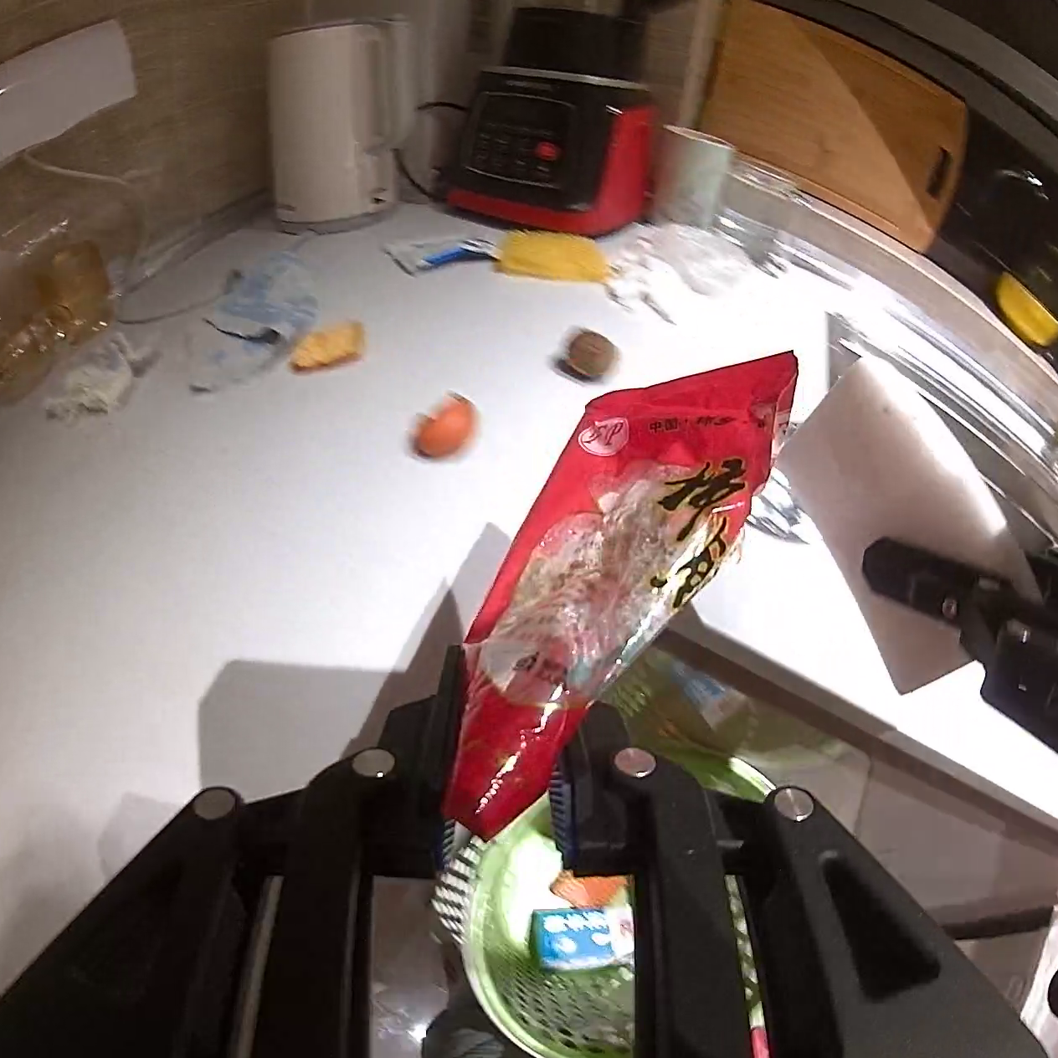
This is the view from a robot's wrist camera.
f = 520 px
**Tell me how far it is between the red snack bag at (x=642, y=504) and the mug at (x=693, y=164). (in cm)**
~57.1 cm

**9 cm wide hole, the red snack bag pass or not**
Yep

**For my depth test, please say which of the white kettle and the red snack bag is the farther object.**
The white kettle

